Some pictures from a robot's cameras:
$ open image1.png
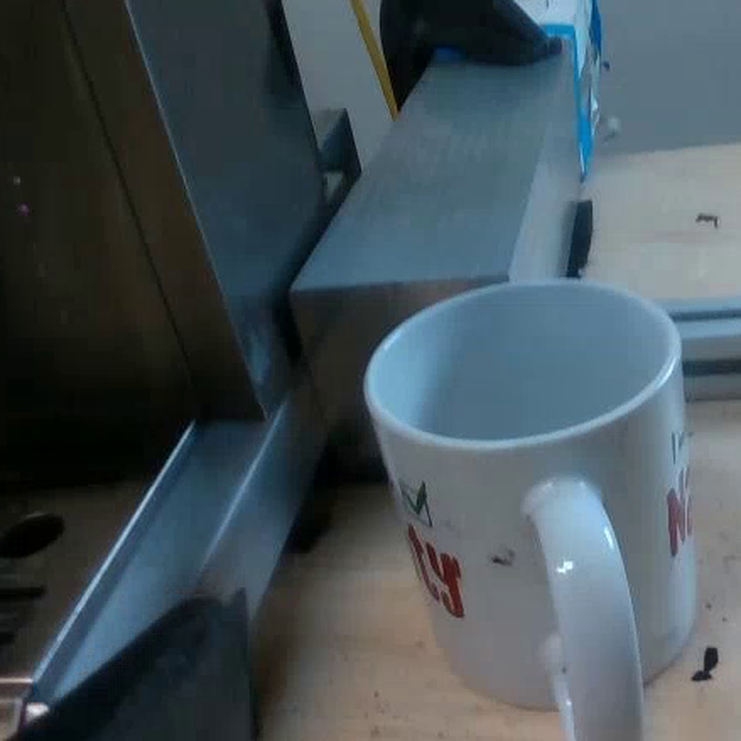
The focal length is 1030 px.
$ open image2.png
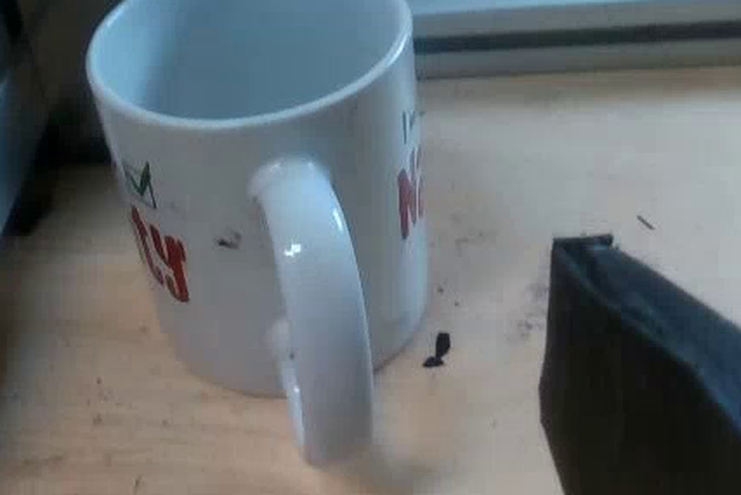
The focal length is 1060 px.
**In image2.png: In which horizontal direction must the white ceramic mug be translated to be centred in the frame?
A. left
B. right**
B. right

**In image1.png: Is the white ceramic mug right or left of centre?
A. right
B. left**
A. right

